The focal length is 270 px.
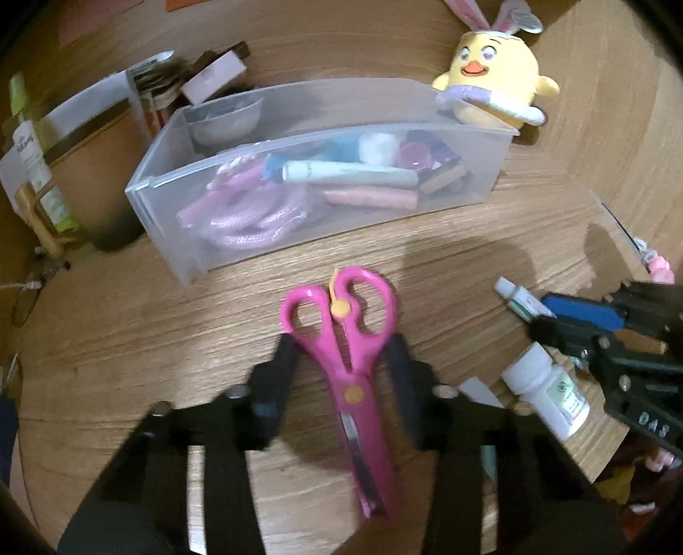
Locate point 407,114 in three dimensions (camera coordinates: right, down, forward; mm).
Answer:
(80, -196, 271)

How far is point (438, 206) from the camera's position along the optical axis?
0.192m

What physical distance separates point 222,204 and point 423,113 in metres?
0.241

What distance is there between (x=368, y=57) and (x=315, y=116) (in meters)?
0.179

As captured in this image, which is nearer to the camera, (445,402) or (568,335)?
(445,402)

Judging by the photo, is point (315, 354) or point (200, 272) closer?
point (315, 354)

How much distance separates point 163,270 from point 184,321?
5.3 centimetres

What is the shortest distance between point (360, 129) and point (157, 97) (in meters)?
0.226

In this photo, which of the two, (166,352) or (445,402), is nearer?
(445,402)

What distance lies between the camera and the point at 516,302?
0.431 feet

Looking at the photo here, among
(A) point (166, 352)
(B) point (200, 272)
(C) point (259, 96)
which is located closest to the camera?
(A) point (166, 352)

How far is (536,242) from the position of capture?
0.586ft

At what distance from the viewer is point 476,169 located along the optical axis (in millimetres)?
173

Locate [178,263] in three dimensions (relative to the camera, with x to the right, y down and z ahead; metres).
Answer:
(-0.098, -0.008, 0.139)

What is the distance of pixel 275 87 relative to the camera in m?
0.204

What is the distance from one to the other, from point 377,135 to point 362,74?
0.301 m

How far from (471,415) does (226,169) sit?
13.9cm

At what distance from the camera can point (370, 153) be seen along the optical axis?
0.442 ft

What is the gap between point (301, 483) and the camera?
89 millimetres

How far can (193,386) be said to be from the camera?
0.114 metres

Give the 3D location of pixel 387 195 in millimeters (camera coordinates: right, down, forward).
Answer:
(30, -53, 166)

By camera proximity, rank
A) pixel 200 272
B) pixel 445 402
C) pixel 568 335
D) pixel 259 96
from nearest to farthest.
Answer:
1. pixel 445 402
2. pixel 568 335
3. pixel 200 272
4. pixel 259 96

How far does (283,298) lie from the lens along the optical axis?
14.9cm
